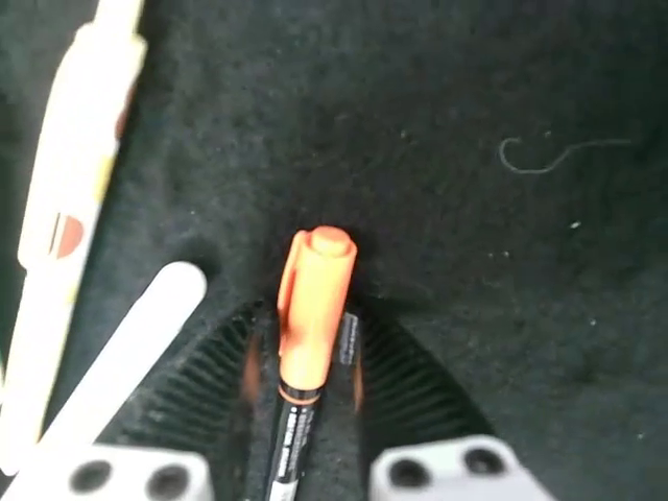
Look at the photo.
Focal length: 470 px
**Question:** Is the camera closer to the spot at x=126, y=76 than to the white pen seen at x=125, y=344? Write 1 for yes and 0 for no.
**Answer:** 1

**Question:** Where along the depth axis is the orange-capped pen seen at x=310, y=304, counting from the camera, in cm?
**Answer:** Its depth is about 10.7 centimetres.

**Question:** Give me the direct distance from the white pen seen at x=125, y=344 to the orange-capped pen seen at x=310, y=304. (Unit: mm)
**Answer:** The distance is about 53 millimetres.

